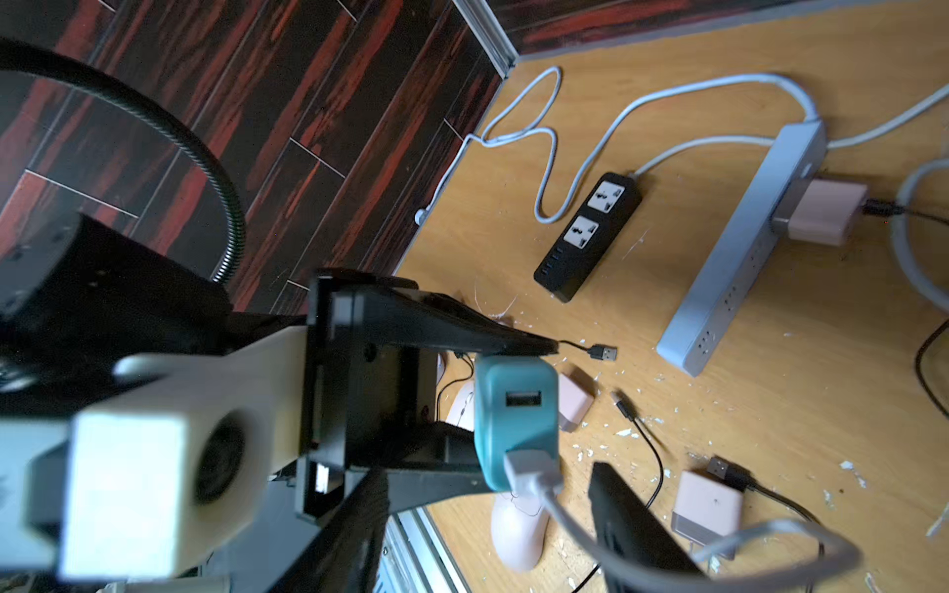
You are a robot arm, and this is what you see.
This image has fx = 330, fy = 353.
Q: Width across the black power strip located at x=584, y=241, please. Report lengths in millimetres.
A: Just about 54 millimetres.
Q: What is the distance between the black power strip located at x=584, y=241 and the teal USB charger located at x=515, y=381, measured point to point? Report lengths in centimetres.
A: I'd say 31.7 centimetres.
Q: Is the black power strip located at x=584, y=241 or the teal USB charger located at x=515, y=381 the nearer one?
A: The teal USB charger is closest.
